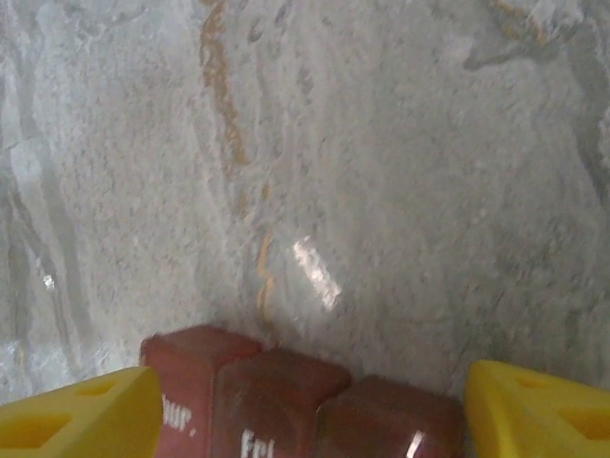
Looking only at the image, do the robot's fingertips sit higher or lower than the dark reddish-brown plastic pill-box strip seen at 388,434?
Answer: higher
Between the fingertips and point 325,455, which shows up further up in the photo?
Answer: the fingertips
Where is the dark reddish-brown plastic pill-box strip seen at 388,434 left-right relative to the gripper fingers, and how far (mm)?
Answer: 15 right
